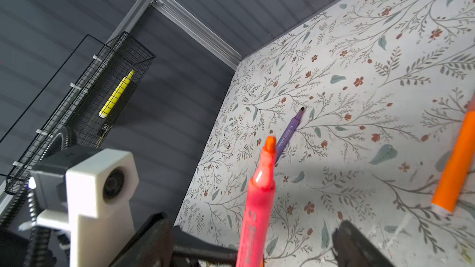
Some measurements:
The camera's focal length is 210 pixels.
Q: Right or left? Which way must the orange pen at 447,193 be moved for it to appear horizontally centred in the photo?
A: left
Q: If the robot picked up the purple pen at 295,121, which horizontal direction would it need to carry it to reach the orange pen at 447,193?
A: right
Q: Is the purple pen at 295,121 a place that the orange pen at 447,193 reaches by moving closer to the camera or farther from the camera?
A: farther
Q: Image-space vertical direction of the purple pen at 295,121 relative to the orange pen at 447,193: up or down?
A: up
